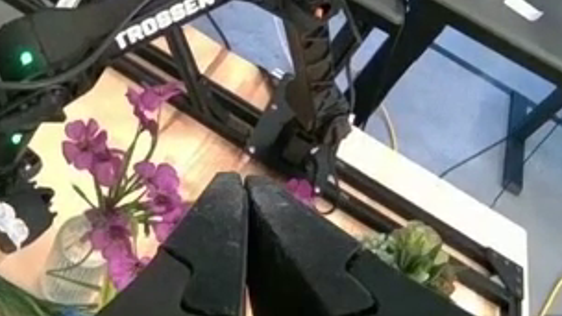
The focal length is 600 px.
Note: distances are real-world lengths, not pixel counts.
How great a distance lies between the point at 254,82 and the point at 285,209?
0.884 m

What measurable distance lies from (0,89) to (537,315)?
210.2cm

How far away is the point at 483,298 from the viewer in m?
0.881

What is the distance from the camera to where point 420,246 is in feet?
2.495

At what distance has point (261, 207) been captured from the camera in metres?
0.091

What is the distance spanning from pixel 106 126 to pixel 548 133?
8.657 ft

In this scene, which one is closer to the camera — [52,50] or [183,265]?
[183,265]

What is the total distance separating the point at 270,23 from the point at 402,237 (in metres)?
1.906

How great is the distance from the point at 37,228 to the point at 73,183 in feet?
0.554

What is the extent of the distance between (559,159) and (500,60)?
2.110 feet

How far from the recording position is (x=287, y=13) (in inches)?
20.89

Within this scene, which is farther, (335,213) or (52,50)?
(335,213)

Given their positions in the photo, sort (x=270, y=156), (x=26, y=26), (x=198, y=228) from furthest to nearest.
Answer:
1. (x=270, y=156)
2. (x=26, y=26)
3. (x=198, y=228)

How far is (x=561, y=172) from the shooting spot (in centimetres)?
283.4

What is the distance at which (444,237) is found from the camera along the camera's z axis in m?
0.920

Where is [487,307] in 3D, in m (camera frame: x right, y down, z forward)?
(0.269, 0.196, 0.871)

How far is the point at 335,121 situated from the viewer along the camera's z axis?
0.806m

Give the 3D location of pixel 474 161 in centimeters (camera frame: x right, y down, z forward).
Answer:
(77.2, 0.6, 259.3)

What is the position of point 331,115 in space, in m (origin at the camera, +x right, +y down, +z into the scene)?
(0.063, -0.057, 0.798)

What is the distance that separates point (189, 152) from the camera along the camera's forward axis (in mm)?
818

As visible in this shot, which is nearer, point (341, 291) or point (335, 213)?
point (341, 291)

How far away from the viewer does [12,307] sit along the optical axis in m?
0.580

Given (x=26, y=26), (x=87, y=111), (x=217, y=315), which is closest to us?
(x=217, y=315)
